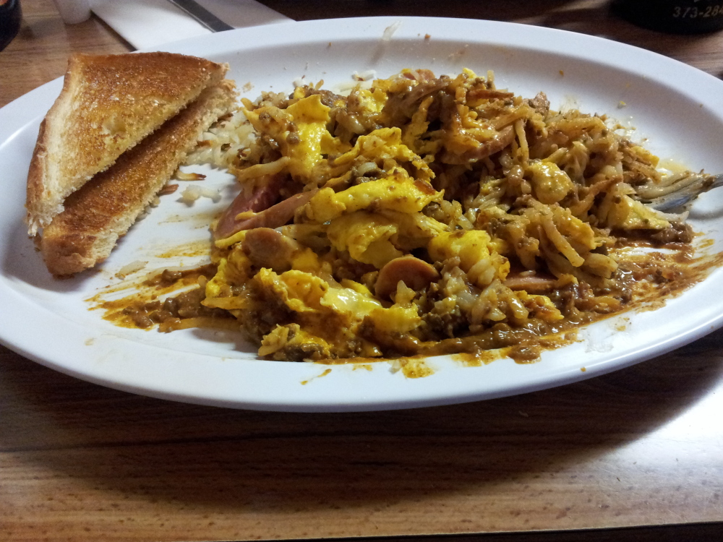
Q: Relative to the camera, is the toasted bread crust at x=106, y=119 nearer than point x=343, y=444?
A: No
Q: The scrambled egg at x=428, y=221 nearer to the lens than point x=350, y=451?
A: No
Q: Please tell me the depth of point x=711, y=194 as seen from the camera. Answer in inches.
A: 10.6 in
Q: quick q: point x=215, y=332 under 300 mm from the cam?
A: Yes
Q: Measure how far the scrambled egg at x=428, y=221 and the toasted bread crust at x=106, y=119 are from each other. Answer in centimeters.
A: 16.1 cm
